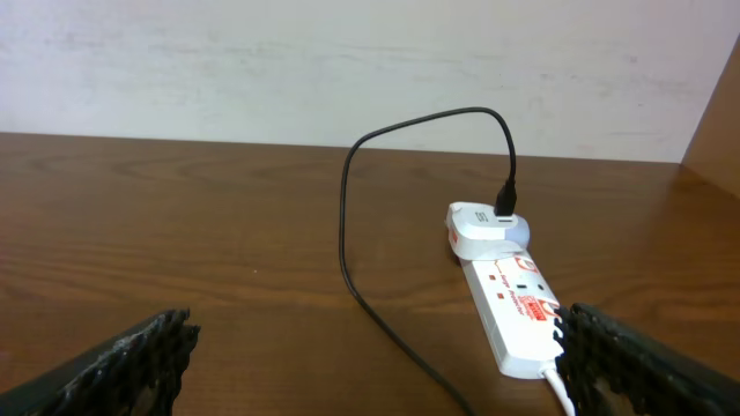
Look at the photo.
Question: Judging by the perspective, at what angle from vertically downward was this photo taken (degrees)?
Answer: 58

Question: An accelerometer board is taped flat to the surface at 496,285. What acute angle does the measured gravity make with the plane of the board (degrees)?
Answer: 85

